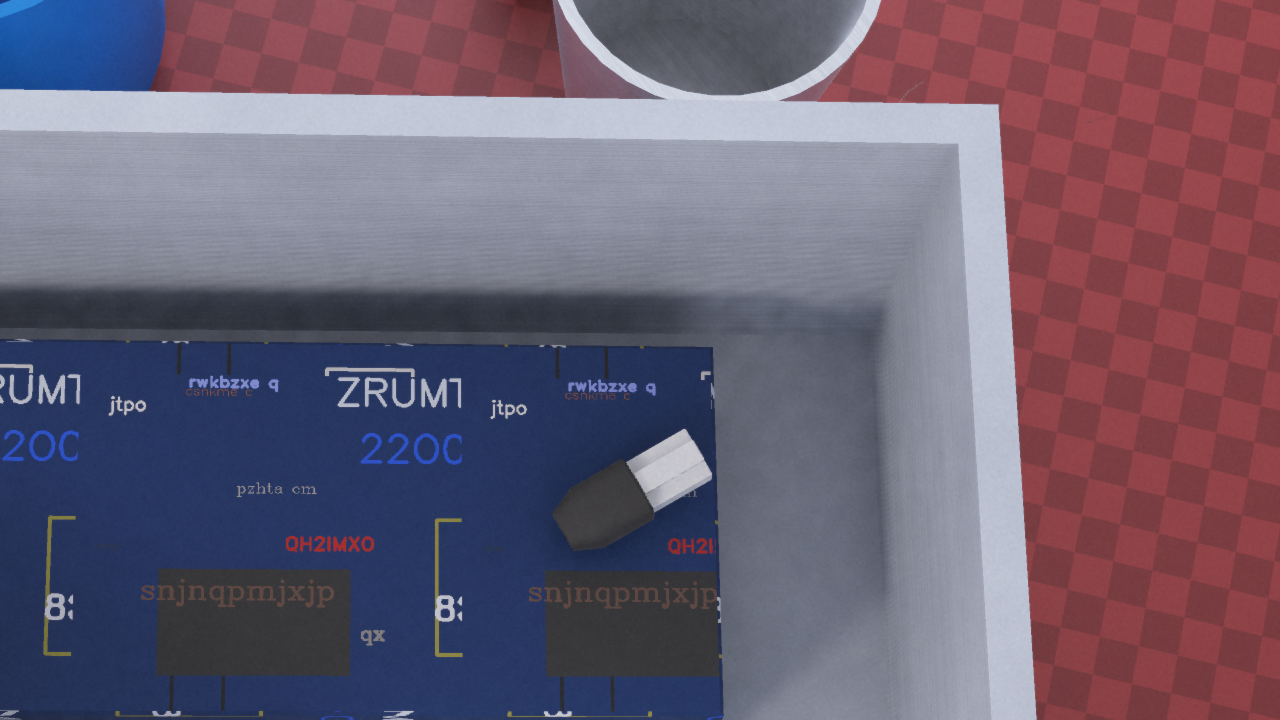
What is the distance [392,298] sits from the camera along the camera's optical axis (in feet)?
2.63

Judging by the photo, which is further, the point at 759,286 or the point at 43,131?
the point at 759,286

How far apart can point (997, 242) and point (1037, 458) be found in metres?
0.12

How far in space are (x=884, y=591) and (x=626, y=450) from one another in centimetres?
7.6

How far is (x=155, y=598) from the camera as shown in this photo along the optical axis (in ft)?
2.48

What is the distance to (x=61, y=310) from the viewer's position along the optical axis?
0.80m

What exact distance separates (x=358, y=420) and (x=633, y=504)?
0.213 feet

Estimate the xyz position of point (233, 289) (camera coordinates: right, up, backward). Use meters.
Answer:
(-0.091, 0.016, -0.794)

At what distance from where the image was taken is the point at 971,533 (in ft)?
2.31

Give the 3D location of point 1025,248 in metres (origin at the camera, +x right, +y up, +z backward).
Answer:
(0.092, 0.027, -0.848)

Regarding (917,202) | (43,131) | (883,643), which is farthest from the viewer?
(883,643)

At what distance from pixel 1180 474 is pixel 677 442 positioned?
0.454ft

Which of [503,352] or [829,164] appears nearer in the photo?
[829,164]

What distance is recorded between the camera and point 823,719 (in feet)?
2.63

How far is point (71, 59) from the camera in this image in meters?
0.78

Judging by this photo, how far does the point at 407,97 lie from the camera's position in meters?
0.71

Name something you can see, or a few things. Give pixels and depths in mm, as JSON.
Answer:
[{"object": "plug", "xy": [630, 493], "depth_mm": 756}]

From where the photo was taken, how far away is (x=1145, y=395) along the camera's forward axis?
32.99 inches
